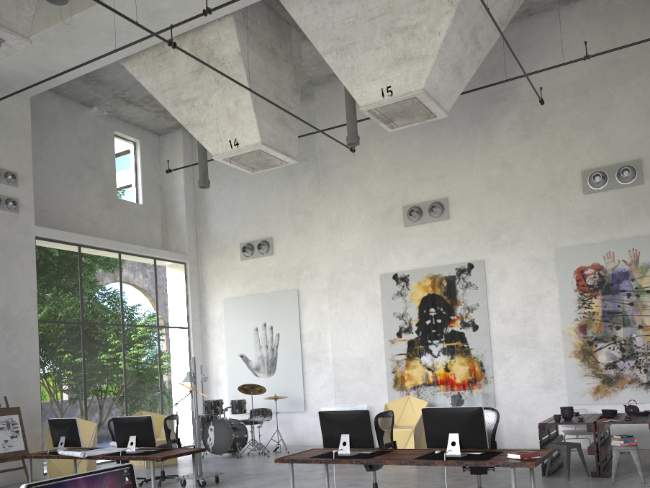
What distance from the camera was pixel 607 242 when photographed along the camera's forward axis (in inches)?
469

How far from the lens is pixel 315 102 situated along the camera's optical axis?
15.7 metres

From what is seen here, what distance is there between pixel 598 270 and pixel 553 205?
5.11 ft

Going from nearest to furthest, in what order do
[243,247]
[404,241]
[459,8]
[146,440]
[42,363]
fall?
[146,440] < [459,8] < [404,241] < [243,247] < [42,363]

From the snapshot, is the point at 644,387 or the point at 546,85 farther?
the point at 546,85

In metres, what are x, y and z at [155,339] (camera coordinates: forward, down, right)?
(36.09, 5.48, -9.75)

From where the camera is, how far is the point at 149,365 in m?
34.7

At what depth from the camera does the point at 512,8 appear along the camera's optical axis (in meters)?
10.9

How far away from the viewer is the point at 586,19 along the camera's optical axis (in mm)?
12802

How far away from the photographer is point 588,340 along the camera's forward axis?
463 inches

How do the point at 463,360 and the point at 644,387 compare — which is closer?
the point at 644,387

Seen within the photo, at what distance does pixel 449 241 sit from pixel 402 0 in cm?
515

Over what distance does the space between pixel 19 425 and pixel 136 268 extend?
33777 mm

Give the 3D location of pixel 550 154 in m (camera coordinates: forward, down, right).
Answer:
(12.72, -1.73, 4.41)

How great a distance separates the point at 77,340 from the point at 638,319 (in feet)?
86.6

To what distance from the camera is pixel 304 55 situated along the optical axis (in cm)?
1429

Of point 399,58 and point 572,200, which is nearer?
point 399,58

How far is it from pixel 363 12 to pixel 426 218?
15.8ft

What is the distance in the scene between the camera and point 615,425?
1130cm

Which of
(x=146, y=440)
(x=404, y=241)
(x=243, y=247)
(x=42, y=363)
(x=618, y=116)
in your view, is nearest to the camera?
(x=146, y=440)

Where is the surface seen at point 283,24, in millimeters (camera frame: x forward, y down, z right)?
(12795, -4131, -796)

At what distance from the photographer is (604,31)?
1260 cm

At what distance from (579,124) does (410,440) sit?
22.6 feet
